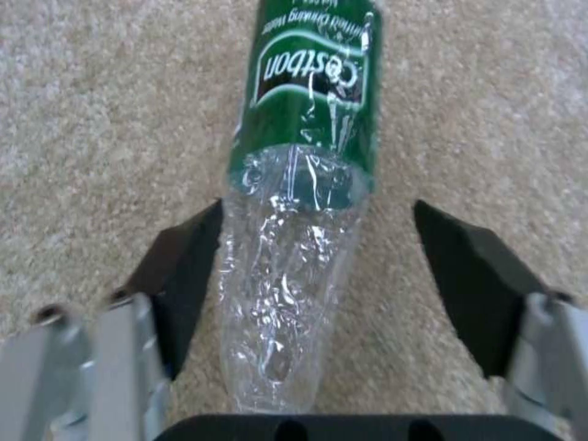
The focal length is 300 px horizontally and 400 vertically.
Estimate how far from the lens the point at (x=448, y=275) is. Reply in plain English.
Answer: Close to 11.1 centimetres.
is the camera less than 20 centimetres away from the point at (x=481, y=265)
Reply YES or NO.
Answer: YES.
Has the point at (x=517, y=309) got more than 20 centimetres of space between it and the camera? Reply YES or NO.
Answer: NO.
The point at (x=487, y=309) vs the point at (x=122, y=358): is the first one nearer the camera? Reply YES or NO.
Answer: NO.
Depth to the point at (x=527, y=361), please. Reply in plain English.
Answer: It's 7.9 centimetres away.
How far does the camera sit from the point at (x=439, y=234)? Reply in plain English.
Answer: Roughly 11.6 centimetres from the viewpoint.
